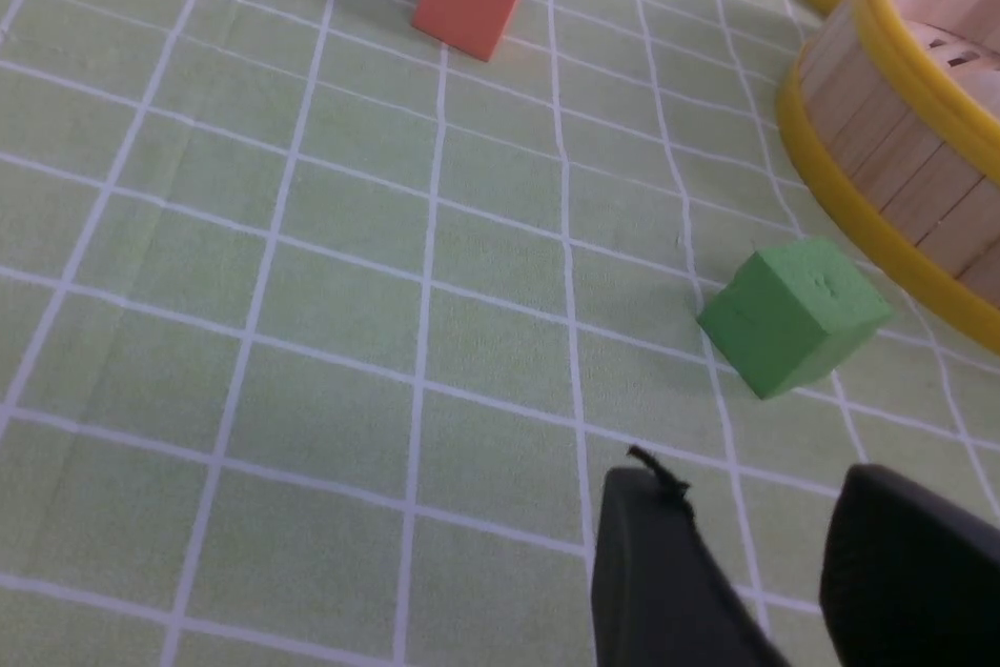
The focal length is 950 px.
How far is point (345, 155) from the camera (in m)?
0.32
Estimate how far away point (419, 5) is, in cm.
37.6
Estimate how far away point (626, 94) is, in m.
0.40
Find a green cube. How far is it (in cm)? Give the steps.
Position in the image: (796, 312)
Edge pixels: (730, 364), (851, 262)
Size in pixels = √((851 − 730)² + (364 − 262)²) = 158 px
True size ≈ 4.9 cm
Distance from the camera = focal length × true size ÷ size in pixels = 950 × 4.9 ÷ 158 = 29.5 cm
